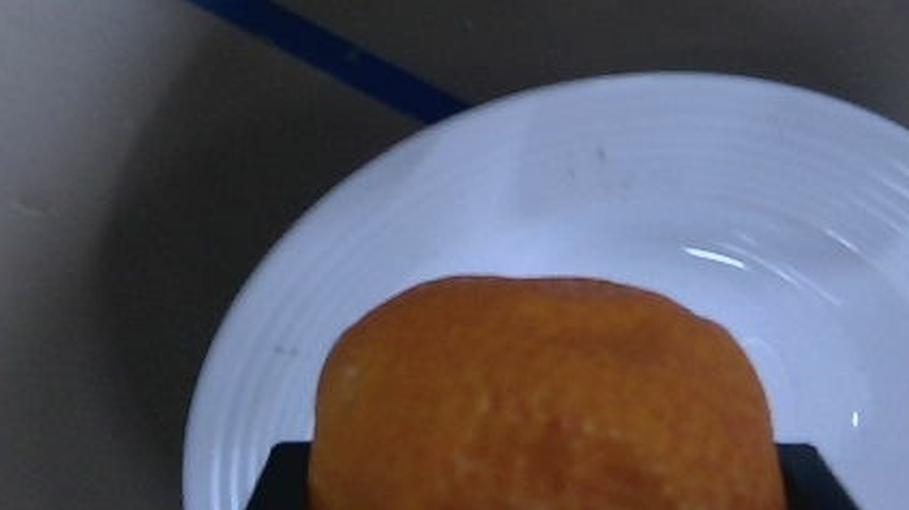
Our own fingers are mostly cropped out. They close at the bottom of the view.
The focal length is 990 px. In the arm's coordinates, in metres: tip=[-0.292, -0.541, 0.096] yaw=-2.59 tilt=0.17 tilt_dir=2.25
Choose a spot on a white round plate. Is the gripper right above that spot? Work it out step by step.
White round plate: at (899, 316)
Going straight down, the gripper lands at: (505, 278)
Offset right in the picture: about 0.095 m
Offset up in the picture: about -0.010 m
Picture right, in the arm's axes = (cos(yaw), sin(yaw)) = (cos(-2.59), sin(-2.59)) = (-0.852, -0.524)
Picture up, in the arm's axes = (-sin(yaw), cos(yaw)) = (0.524, -0.852)
Move = offset right * picture right + offset up * picture up = 0.095 * (-0.852, -0.524) + (-0.010) * (0.524, -0.852) = (-0.086, -0.041) m
New position = tip + move = (-0.292, -0.541) + (-0.086, -0.041) = (-0.378, -0.582) m
Length of the move = sqrt((-0.086)^2 + (-0.041)^2) = 0.095 m
Lined up (within 0.02 m)? 0.095 >= 0.02, so no
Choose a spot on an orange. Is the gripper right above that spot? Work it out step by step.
Orange: at (547, 461)
Going straight down, the gripper lands at: (505, 278)
Offset right in the picture: about -0.001 m
Offset up in the picture: about 0.027 m (as if seen from straight overhead; perspective puts the point's pixel below the landing spot)
Picture right, in the arm's axes = (cos(yaw), sin(yaw)) = (cos(-2.59), sin(-2.59)) = (-0.852, -0.524)
Picture up, in the arm's axes = (-sin(yaw), cos(yaw)) = (0.524, -0.852)
Move = offset right * picture right + offset up * picture up = -0.001 * (-0.852, -0.524) + 0.027 * (0.524, -0.852) = (0.015, -0.022) m
New position = tip + move = (-0.292, -0.541) + (0.015, -0.022) = (-0.277, -0.563) m
Length of the move = sqrt(0.015^2 + (-0.022)^2) = 0.027 m
Lined up (within 0.02 m)? 0.027 >= 0.02, so no
